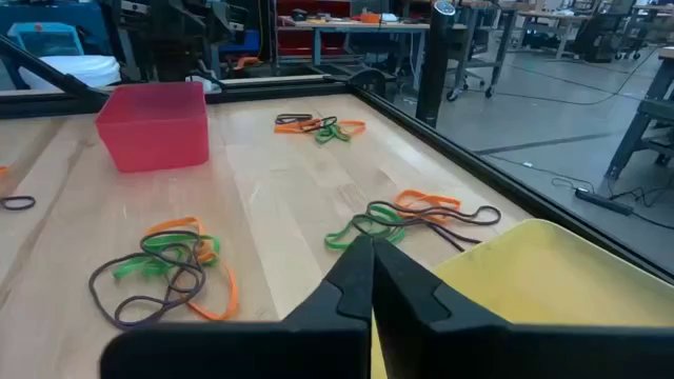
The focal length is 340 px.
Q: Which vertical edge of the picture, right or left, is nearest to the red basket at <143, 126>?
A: left
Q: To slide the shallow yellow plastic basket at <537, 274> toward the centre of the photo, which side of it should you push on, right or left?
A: right
